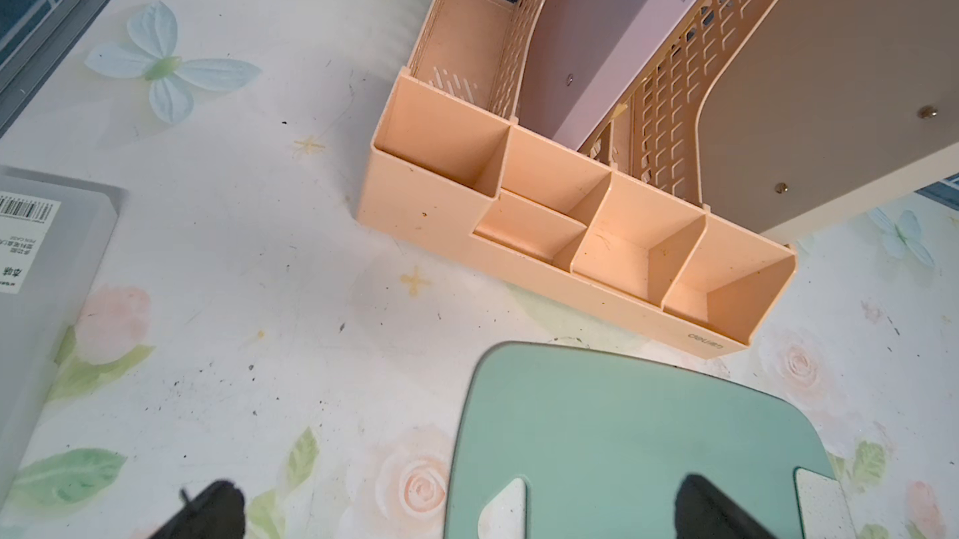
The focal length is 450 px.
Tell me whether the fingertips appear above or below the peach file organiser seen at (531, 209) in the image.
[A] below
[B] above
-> A
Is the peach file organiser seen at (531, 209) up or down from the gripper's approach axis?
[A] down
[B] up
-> A
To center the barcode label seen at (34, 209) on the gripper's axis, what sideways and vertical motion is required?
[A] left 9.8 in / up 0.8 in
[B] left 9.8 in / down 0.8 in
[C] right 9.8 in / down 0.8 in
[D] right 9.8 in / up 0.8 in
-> B
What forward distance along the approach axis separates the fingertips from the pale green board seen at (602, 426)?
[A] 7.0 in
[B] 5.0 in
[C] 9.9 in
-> A
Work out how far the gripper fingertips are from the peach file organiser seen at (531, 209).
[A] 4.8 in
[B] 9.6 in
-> B
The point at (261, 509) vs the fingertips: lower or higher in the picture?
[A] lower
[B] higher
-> A
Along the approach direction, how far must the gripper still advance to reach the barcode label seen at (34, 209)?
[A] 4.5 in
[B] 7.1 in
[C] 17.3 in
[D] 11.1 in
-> B
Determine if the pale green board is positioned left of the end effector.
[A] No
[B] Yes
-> A
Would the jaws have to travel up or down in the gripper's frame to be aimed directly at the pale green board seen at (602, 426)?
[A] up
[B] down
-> B
